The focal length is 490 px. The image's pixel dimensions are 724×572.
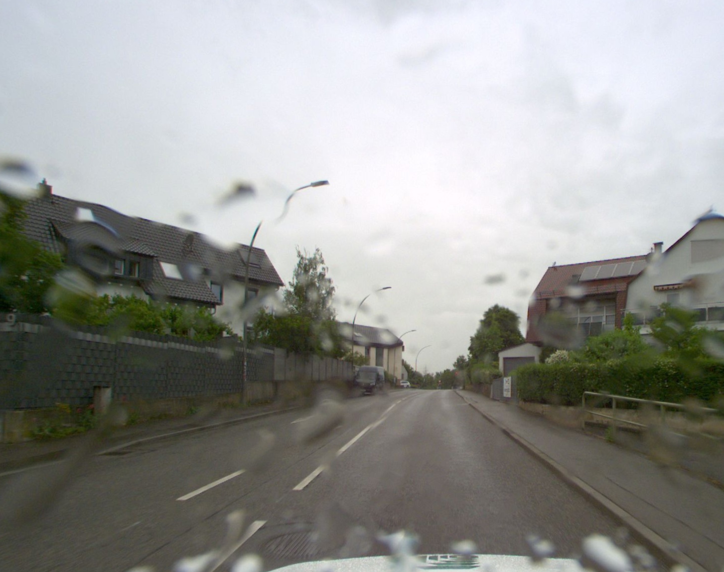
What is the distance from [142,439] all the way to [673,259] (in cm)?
2964

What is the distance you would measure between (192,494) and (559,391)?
11.8 m

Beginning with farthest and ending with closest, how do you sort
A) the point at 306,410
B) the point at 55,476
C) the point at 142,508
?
the point at 306,410, the point at 55,476, the point at 142,508

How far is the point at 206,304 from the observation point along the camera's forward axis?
29.3 metres

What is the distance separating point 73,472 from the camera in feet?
28.0

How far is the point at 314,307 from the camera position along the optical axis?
170 ft

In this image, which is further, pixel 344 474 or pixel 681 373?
pixel 681 373

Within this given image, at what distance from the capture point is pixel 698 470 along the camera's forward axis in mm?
5951

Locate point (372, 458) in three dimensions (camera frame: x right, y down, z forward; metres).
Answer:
(0.21, 3.19, 8.83)

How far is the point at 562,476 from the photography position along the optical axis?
6.32m

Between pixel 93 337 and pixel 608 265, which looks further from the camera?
pixel 608 265

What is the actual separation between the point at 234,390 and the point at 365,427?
29.3ft

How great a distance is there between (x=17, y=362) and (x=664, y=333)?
24.2 m

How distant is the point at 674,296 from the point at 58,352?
30500 millimetres

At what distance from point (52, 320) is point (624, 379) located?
46.4 ft

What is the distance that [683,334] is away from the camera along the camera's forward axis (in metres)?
22.0

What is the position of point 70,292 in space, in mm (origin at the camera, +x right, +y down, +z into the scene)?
(-7999, 310, 15154)

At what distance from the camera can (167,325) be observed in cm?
2767

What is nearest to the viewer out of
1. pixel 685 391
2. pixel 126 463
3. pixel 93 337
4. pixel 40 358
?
pixel 126 463

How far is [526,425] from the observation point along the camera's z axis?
13027 millimetres

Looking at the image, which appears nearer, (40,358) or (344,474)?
(344,474)

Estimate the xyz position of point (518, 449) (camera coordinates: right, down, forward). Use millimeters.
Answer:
(3163, 3236, 9132)

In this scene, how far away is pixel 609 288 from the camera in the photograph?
32.7 m
